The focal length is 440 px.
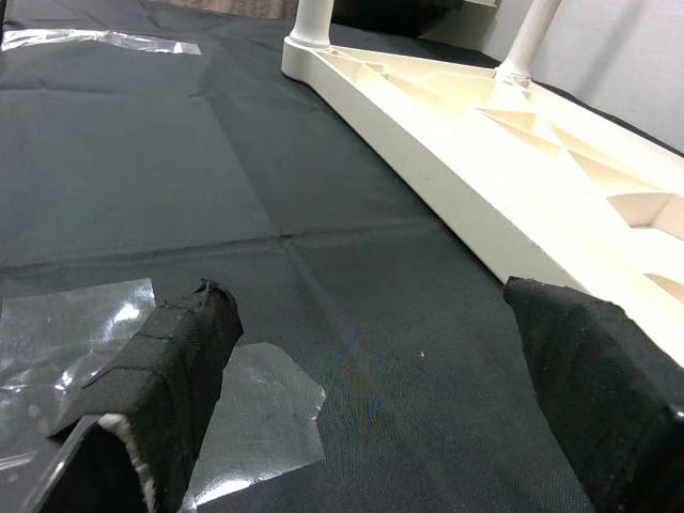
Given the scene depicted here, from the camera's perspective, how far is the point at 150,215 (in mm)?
215

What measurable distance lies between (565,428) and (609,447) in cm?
1.2

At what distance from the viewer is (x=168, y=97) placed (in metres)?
0.33

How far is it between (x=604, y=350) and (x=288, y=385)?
4.39 inches

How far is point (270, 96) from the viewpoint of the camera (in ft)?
1.29

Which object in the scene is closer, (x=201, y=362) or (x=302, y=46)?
(x=201, y=362)

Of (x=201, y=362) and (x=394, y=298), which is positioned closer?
(x=201, y=362)

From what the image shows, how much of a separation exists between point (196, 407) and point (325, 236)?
165 millimetres

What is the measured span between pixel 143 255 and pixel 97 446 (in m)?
0.15

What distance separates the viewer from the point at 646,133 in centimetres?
66.5

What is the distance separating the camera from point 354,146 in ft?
1.15

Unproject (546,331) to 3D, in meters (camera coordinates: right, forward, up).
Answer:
(0.040, 0.087, -0.015)

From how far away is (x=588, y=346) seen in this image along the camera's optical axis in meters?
0.07

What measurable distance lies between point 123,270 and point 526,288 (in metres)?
0.16

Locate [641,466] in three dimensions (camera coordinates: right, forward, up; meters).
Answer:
(0.042, 0.062, -0.030)

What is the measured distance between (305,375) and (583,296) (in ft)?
0.35

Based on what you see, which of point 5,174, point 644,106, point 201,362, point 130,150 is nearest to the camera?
point 201,362

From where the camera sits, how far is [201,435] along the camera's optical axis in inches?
3.21

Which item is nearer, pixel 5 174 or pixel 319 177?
pixel 5 174

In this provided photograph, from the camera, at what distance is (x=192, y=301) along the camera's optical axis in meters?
0.08

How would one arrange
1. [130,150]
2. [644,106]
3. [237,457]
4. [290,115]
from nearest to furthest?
[237,457] → [130,150] → [290,115] → [644,106]

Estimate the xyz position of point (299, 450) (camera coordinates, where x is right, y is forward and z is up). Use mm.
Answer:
(-15, 139, -62)

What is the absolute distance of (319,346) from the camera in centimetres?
17.5
